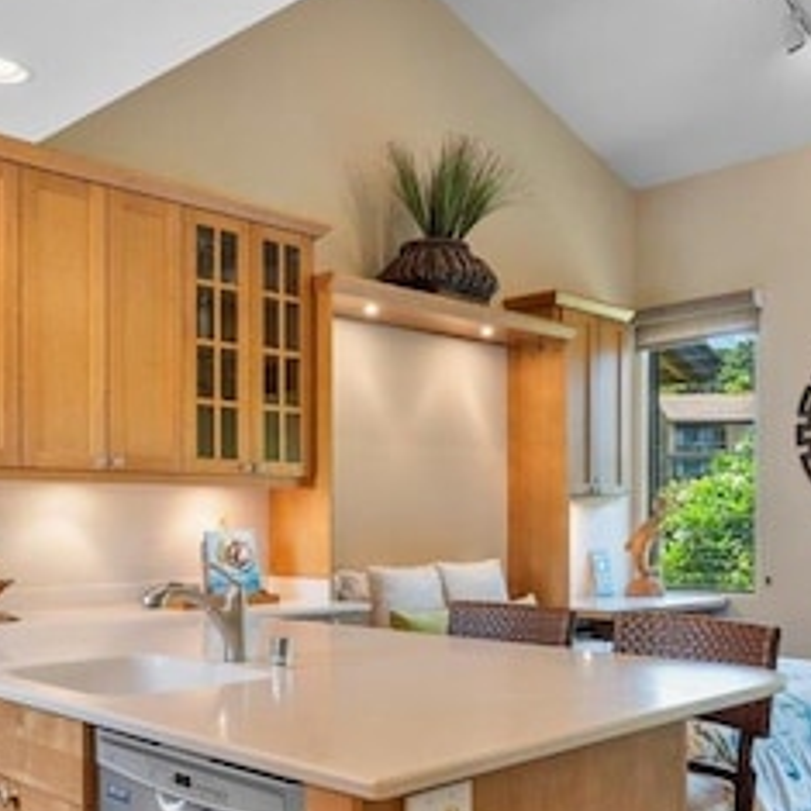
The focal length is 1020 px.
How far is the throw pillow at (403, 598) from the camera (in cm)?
467.6
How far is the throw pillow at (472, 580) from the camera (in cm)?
515.2
